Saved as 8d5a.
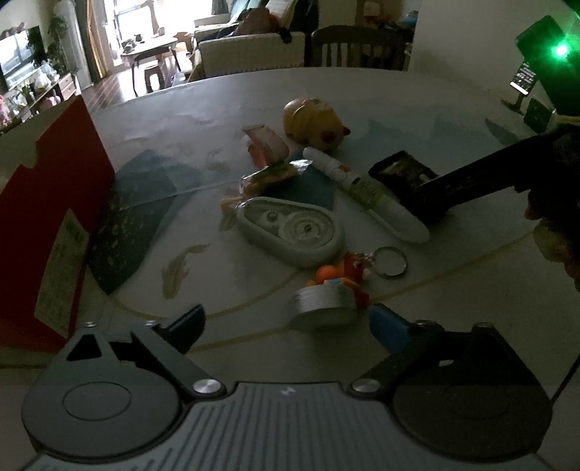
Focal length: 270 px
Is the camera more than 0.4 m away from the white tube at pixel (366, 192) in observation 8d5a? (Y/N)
N.
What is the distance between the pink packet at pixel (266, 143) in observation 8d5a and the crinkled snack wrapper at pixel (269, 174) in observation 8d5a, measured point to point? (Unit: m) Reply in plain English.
I get 0.04 m.
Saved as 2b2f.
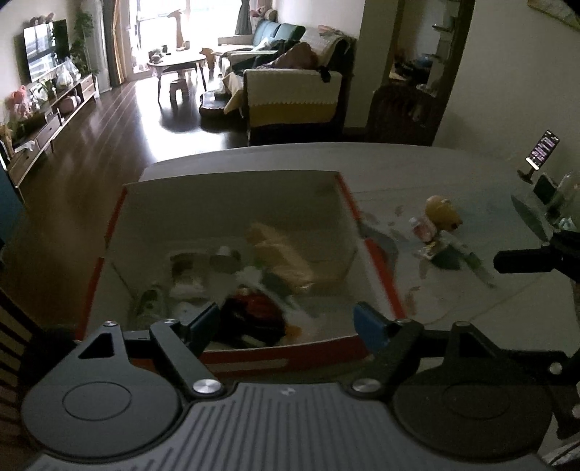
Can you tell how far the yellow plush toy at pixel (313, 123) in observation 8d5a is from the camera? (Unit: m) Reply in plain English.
0.25 m, roughly.
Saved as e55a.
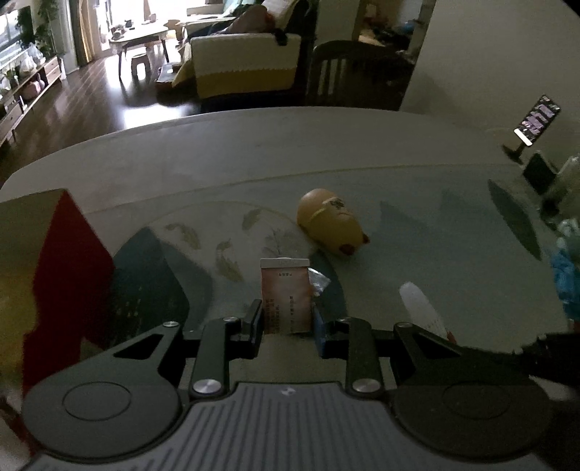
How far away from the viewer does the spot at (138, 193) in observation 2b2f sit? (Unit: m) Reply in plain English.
It's roughly 0.31 m from the lens.
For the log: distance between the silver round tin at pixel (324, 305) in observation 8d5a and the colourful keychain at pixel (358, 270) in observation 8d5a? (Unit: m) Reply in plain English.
approx 0.05 m
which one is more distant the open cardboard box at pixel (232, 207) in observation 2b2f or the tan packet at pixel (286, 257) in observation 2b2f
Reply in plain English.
The open cardboard box is the more distant one.
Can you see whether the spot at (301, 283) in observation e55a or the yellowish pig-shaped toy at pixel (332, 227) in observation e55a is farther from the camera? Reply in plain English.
Farther: the yellowish pig-shaped toy at pixel (332, 227) in observation e55a
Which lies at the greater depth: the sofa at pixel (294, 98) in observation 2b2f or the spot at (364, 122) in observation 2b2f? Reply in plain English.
The spot at (364, 122) in observation 2b2f lies farther out.
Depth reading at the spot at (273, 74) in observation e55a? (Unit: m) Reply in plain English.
The depth is 1.57 m.
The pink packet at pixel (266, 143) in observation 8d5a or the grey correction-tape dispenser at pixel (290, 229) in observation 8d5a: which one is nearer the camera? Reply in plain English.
The grey correction-tape dispenser is nearer the lens.
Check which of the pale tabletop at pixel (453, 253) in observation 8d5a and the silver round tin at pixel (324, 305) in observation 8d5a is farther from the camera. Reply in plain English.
The pale tabletop, I'd say.
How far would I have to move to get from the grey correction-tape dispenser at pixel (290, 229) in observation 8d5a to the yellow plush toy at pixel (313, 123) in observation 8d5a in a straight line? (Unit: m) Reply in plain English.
Looks like 0.12 m.
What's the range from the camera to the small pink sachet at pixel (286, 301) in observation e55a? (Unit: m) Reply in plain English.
Looks like 0.15 m.
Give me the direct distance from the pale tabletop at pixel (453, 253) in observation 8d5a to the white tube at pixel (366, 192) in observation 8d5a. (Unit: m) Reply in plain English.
Close to 0.09 m.
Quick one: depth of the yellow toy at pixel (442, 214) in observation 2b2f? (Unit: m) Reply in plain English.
Somewhere near 0.43 m.
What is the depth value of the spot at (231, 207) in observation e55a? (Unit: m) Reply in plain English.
The depth is 0.30 m.
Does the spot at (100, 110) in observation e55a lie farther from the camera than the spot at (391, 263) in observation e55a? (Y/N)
Y.
